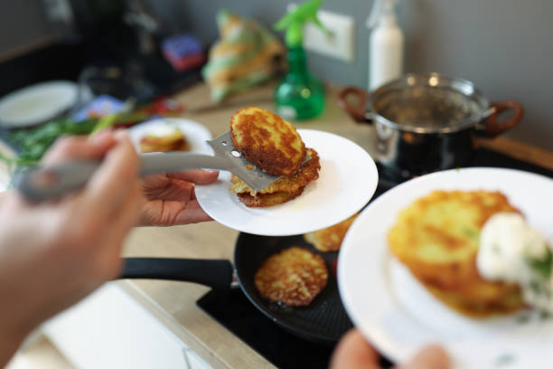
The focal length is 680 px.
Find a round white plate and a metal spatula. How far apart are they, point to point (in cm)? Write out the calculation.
Round white plate: at (315, 198), depth ≈ 86.2 cm
Metal spatula: at (149, 165), depth ≈ 71.5 cm
Difference in the image plane ≈ 18.7 cm
Depth difference = 86.2 − 71.5 = 14.7 cm
Distance = √(difference in the image plane² + depth difference²) = √(18.7² + 14.7²) = 23.8 cm
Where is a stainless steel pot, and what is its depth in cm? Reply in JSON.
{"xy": [427, 120], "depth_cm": 114.7}
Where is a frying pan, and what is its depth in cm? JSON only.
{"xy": [246, 266], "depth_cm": 99.0}
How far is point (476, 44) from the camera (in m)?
1.13
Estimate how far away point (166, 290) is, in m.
1.01
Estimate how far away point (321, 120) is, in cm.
133.8
